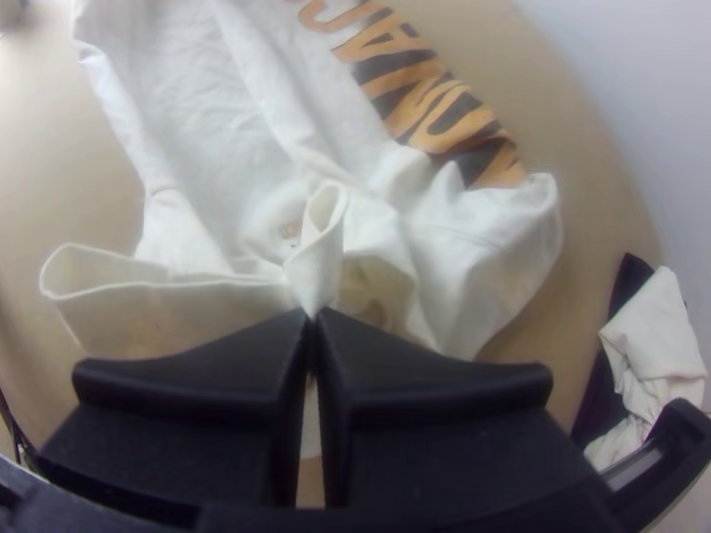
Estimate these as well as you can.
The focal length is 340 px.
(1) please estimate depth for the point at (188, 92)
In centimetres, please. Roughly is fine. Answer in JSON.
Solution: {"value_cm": 23}
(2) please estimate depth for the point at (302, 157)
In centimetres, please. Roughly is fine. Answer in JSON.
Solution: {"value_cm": 23}
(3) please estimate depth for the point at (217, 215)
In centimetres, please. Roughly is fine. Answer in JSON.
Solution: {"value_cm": 21}
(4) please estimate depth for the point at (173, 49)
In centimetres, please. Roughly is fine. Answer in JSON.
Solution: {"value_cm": 23}
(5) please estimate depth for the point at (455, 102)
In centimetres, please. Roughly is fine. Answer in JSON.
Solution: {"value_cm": 23}
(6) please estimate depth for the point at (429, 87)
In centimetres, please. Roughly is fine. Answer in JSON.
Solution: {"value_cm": 27}
